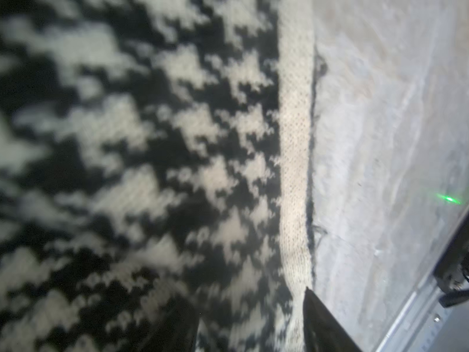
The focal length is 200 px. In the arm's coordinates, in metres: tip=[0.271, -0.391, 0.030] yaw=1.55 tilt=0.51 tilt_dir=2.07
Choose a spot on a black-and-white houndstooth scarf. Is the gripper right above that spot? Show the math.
Black-and-white houndstooth scarf: pixel (146, 103)
Where the gripper would land: (242, 274)
Offset right in the picture ≈ -0.038 m
Offset up in the picture ≈ 0.080 m
Picture right, in the arm's axes = (cos(yaw), sin(yaw)) = (cos(1.55), sin(1.55)) = (0.021, 1.000)
Picture up, in the arm's axes = (-sin(yaw), cos(yaw)) = (-1.000, 0.021)
Move = offset right × picture right + offset up × picture up = -0.038 × (0.021, 1.000) + 0.080 × (-1.000, 0.021) = (-0.081, -0.036) m
Target = tip + move = (0.271, -0.391) + (-0.081, -0.036) = (0.190, -0.427) m
Distance to move = √((-0.081)² + (-0.036)²) = 0.089 m
Lined up (within 0.02 m)? 0.089 ≥ 0.02, so no
